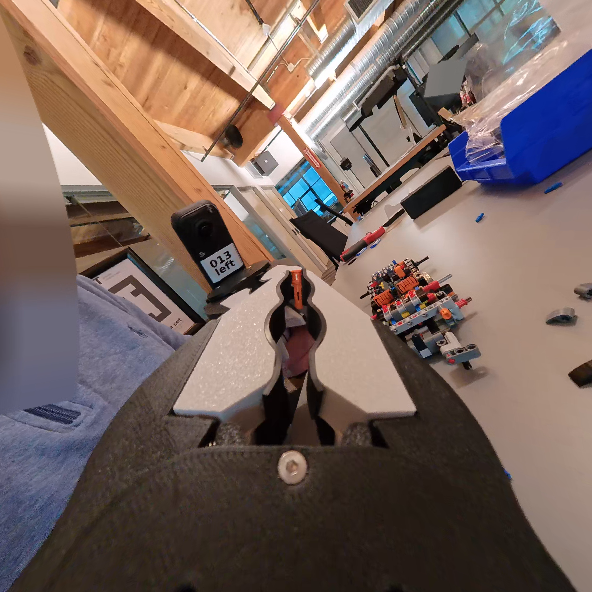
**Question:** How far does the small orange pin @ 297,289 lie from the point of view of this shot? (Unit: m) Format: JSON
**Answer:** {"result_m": 0.135}

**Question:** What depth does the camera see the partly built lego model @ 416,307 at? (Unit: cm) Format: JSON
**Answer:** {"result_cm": 25.6}

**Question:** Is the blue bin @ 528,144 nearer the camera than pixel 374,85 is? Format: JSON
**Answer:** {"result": true}

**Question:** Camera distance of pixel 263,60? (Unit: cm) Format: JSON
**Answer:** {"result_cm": 401.7}

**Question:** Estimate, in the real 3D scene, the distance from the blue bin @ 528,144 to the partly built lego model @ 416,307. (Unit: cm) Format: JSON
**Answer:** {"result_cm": 27.7}

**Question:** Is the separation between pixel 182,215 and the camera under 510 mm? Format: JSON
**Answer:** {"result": true}

